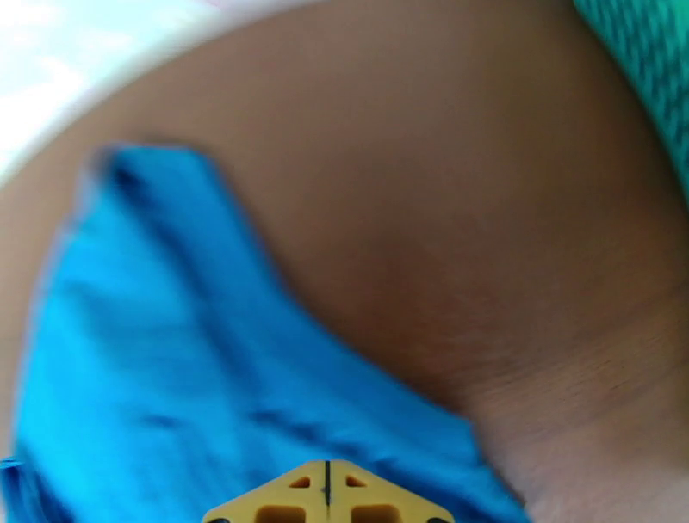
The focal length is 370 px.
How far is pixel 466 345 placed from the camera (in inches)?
4.55

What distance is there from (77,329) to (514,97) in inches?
8.43

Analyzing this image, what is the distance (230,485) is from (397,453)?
67mm

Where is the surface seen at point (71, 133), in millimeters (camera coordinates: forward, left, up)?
(150, 153, 88)

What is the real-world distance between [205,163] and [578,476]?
0.656 ft

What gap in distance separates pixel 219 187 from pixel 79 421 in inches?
5.39

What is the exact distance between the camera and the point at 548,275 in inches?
4.36

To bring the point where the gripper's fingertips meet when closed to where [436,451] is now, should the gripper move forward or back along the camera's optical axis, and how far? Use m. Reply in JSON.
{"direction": "forward", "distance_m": 0.021}

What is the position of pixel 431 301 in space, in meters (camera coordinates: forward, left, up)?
(0.118, -0.032, -0.006)

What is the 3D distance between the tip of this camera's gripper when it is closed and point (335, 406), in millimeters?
28

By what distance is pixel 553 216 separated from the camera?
0.362ft

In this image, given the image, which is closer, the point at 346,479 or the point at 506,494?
the point at 346,479

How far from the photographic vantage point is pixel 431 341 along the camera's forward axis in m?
0.12

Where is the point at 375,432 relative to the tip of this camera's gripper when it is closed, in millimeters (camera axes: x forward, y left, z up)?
(24, -11, 0)

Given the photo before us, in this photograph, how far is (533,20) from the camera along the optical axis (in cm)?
10.9

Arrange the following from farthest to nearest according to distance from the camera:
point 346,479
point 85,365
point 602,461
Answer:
point 85,365 → point 602,461 → point 346,479

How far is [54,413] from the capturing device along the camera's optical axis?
14.4 centimetres

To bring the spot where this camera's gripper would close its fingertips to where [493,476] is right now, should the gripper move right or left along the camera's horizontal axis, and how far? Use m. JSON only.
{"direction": "right", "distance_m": 0.057}

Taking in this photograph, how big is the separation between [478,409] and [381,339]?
43mm

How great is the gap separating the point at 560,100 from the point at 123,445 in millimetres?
240

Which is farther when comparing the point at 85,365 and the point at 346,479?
the point at 85,365

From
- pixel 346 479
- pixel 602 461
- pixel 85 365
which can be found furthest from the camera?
pixel 85 365

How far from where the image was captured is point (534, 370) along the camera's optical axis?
0.11 metres

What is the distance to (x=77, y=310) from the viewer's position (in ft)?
0.45

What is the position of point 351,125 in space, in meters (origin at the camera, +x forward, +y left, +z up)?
(0.123, -0.006, 0.058)

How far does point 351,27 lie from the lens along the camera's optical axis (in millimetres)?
124
